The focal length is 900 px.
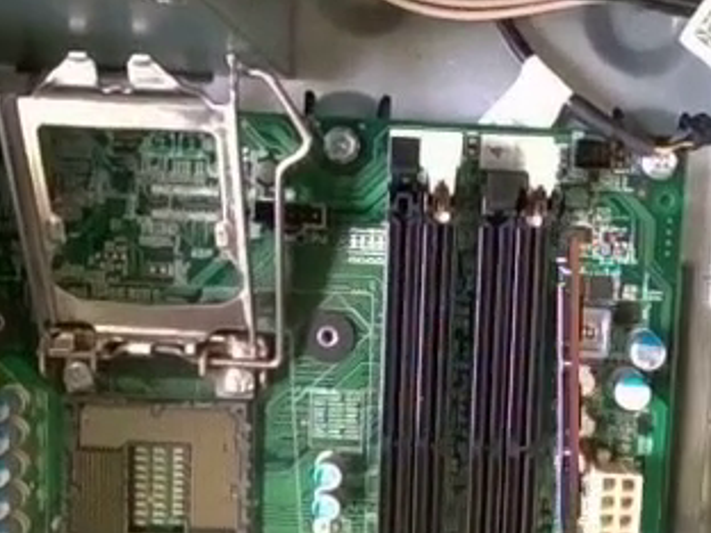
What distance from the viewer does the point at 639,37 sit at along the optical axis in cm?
20.8

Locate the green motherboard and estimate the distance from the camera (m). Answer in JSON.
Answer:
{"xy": [340, 326], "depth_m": 0.208}

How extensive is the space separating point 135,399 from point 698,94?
149 millimetres

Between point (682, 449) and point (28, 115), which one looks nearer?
point (28, 115)

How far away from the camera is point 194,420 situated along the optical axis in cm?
21.2

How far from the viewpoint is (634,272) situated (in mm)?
201

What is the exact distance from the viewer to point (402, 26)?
21.2cm

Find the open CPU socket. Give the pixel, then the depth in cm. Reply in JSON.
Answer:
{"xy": [158, 484], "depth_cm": 21.4}

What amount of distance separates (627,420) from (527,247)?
47 mm

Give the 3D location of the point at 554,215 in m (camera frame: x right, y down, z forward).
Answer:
(0.045, -0.012, 0.200)

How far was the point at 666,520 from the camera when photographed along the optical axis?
21.0 cm

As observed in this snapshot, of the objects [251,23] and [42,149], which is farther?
[42,149]

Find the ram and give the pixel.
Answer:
(566, 415)

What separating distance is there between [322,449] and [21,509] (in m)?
0.071

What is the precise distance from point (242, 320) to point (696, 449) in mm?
113

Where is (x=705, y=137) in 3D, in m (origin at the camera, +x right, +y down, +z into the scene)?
(0.078, -0.029, 0.194)

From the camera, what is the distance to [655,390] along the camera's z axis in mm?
201

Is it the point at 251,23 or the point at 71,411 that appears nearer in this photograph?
the point at 251,23

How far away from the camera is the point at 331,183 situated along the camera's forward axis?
20.7cm

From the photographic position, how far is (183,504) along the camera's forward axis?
0.214 m
